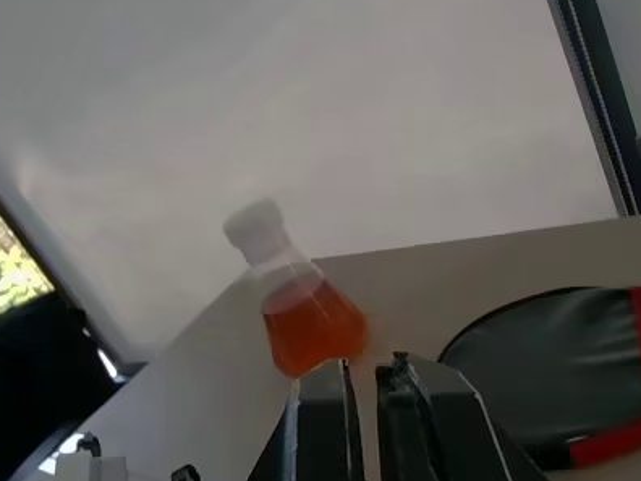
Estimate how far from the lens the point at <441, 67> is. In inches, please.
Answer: Roughly 33.0 in.
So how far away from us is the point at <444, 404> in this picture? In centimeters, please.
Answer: 7.8 cm from the camera.
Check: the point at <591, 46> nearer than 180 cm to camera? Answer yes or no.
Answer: Yes.
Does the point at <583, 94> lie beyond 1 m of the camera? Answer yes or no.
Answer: No.
